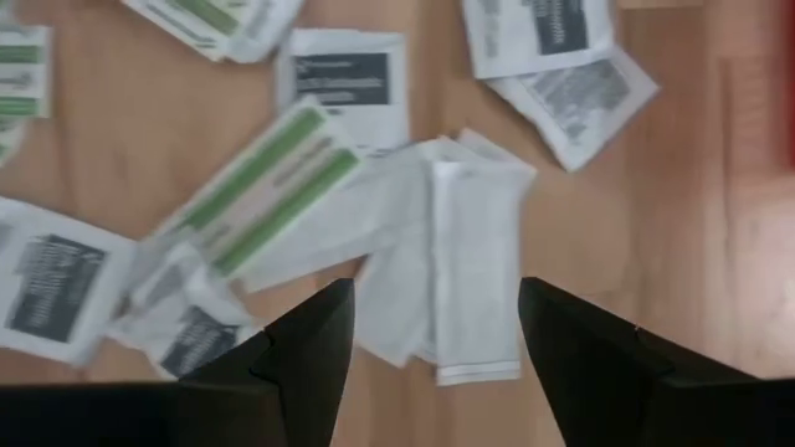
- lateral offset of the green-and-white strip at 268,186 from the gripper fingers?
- left: 63mm
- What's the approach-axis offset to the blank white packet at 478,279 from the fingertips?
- 51mm
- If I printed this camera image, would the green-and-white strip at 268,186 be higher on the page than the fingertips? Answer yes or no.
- yes
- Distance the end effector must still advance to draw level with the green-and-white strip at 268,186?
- 56mm
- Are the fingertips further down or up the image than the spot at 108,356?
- up
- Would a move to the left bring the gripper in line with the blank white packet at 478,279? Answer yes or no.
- no
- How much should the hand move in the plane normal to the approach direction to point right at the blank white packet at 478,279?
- right: 20mm, down: 23mm
